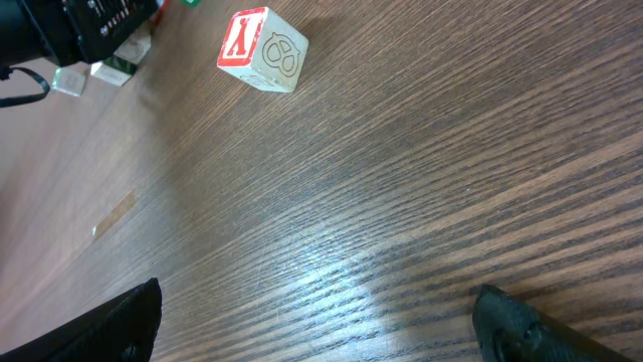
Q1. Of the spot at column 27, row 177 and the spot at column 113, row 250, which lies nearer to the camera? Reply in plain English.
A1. Of the spot at column 27, row 177 and the spot at column 113, row 250, nearest the camera position is the spot at column 113, row 250.

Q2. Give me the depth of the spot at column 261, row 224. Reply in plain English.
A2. From the viewpoint of this photo, the spot at column 261, row 224 is 166 millimeters away.

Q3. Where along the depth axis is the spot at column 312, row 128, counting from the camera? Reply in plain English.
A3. The scene depth at the spot at column 312, row 128 is 157 millimeters.

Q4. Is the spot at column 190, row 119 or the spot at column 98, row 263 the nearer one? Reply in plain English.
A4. Of the spot at column 190, row 119 and the spot at column 98, row 263, nearest the camera position is the spot at column 190, row 119.

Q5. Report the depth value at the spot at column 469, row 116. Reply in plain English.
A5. The scene depth at the spot at column 469, row 116 is 111 millimeters.

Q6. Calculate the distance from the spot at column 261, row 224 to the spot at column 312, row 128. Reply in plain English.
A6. A string stretched from the spot at column 261, row 224 to the spot at column 312, row 128 would measure 55 millimeters.

